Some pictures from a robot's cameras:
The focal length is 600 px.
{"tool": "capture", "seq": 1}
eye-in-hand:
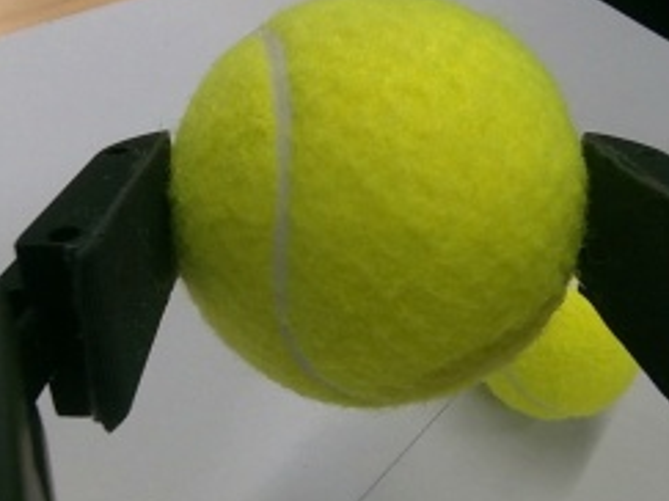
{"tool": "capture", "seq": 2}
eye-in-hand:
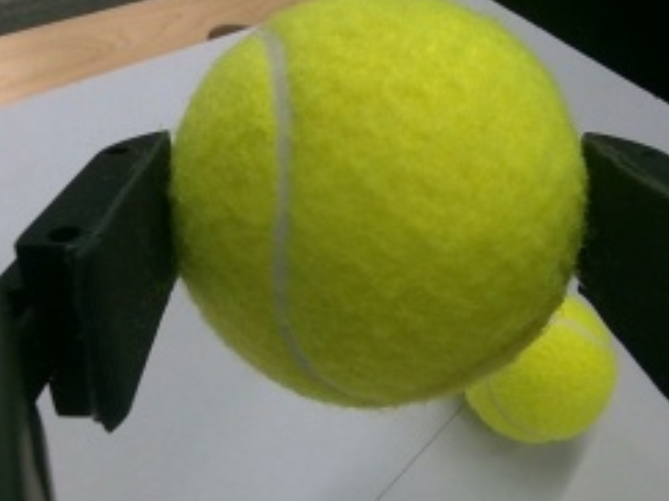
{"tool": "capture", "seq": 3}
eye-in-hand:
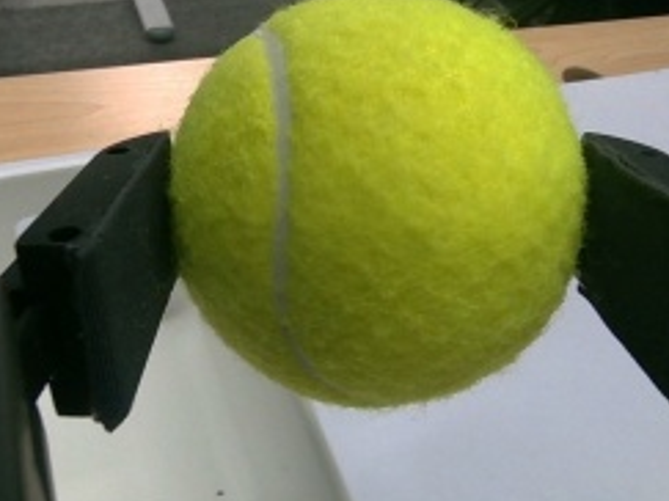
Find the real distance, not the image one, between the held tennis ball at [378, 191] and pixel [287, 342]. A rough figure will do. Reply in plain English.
The segment joining the held tennis ball at [378, 191] and pixel [287, 342] has a length of 3 centimetres.
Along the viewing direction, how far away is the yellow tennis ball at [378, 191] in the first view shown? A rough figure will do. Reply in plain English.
The camera is separated from the yellow tennis ball at [378, 191] in the first view shown by 8 centimetres.
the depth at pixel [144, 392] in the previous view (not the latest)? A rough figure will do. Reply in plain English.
In camera coordinates, pixel [144, 392] in the previous view (not the latest) has a depth of 25 centimetres.
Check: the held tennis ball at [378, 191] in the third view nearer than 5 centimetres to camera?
no
